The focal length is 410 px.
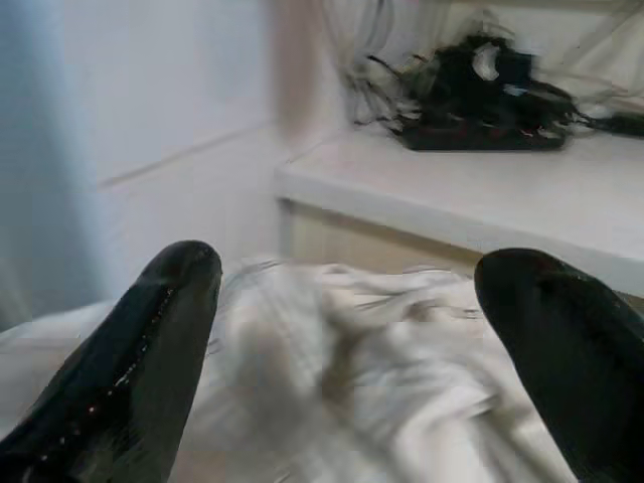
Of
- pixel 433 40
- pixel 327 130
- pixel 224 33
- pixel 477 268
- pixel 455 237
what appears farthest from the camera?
pixel 433 40

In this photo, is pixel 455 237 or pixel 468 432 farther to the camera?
pixel 455 237

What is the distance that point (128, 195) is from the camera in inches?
10.54

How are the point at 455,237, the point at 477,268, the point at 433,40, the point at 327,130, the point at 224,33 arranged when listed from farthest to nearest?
the point at 433,40, the point at 327,130, the point at 455,237, the point at 224,33, the point at 477,268

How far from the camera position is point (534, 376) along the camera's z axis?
3.18 inches

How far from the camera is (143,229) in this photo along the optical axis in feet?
0.946

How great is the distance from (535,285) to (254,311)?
0.197 meters

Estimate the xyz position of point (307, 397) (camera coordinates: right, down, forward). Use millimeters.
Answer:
(-3, 86, 209)

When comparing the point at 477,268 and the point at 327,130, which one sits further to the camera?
the point at 327,130

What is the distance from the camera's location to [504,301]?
0.292ft

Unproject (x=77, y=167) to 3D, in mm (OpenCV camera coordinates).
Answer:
(-137, -38, 235)

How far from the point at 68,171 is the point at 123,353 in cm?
22.0

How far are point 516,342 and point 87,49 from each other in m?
0.241

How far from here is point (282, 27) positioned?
0.379 meters

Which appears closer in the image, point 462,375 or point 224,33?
point 462,375

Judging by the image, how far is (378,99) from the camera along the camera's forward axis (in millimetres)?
607

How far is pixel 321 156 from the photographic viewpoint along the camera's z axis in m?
0.492

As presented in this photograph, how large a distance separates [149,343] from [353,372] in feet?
0.564

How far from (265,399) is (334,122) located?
410 mm

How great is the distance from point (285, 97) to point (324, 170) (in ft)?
0.294

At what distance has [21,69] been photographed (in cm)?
21.7

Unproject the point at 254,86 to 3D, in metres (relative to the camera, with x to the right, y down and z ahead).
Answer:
(-0.054, -0.133, 0.366)

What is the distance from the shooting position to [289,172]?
0.446 m
